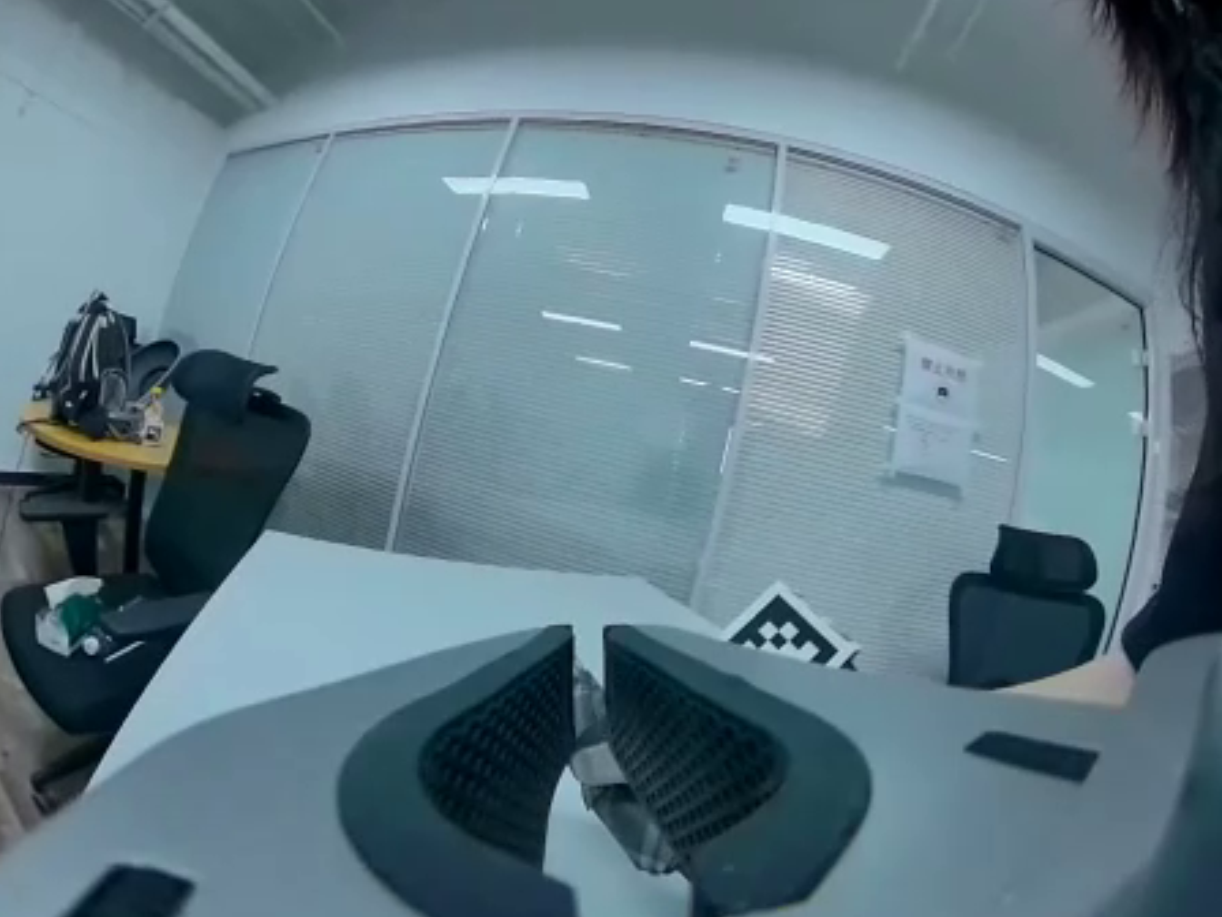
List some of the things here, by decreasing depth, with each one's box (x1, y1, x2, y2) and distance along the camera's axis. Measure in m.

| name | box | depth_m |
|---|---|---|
| white paper sign | [900, 333, 982, 423] | 1.128 |
| white paper sign | [889, 401, 974, 489] | 1.120 |

